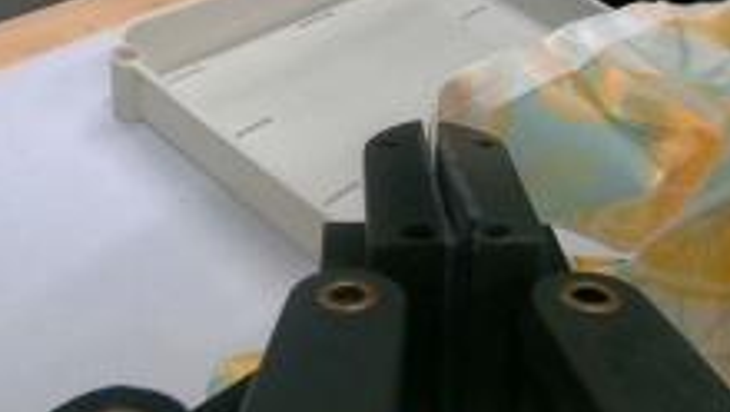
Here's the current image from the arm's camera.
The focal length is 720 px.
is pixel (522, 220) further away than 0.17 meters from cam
nope
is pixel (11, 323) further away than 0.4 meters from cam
nope
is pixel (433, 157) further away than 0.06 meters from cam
yep
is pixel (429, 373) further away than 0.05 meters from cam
yep
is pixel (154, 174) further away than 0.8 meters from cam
nope
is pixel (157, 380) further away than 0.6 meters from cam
nope
